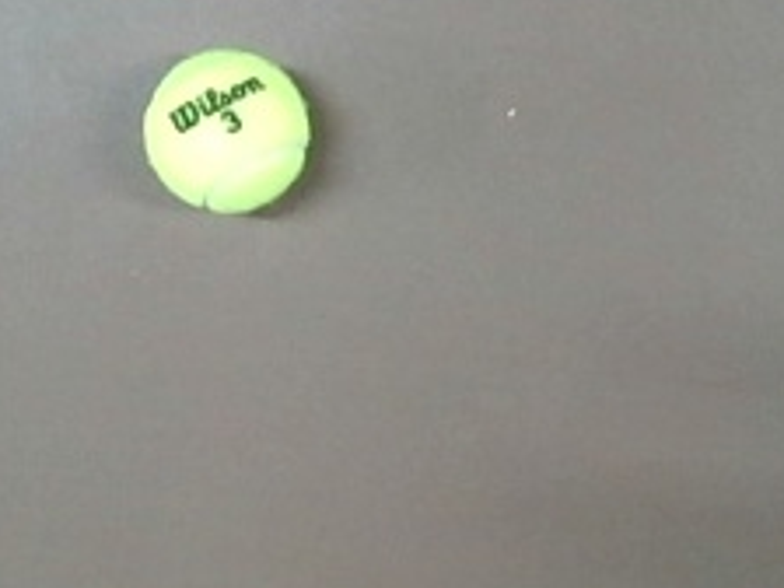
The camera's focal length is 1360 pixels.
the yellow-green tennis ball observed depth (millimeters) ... 549
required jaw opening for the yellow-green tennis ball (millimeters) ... 68
